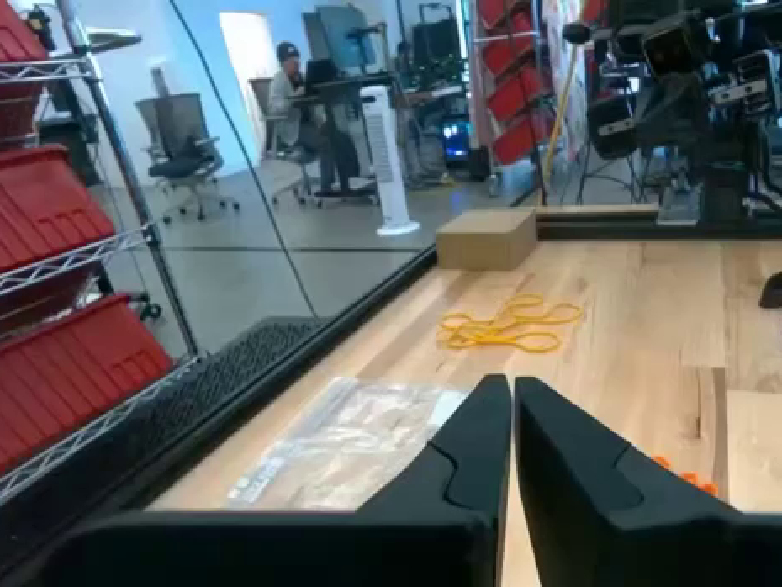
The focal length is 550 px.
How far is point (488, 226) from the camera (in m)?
0.704
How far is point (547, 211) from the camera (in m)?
0.908
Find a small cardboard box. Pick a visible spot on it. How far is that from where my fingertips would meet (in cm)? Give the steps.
Where the fingertips would meet: at (517, 403), depth ≈ 11.0 cm
Small cardboard box: at (486, 241), depth ≈ 68.3 cm
Forward = object depth − fingertip depth = 68.3 − 11.0 = 57.3 cm
Right of the fingertips ≈ 1.5 cm
Down from the fingertips ≈ -10.2 cm
Total distance = √(forward² + right² + down²) = √(57.3² + 1.5² + (-10.2)²) = 58.2 cm
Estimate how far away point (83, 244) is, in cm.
105.4
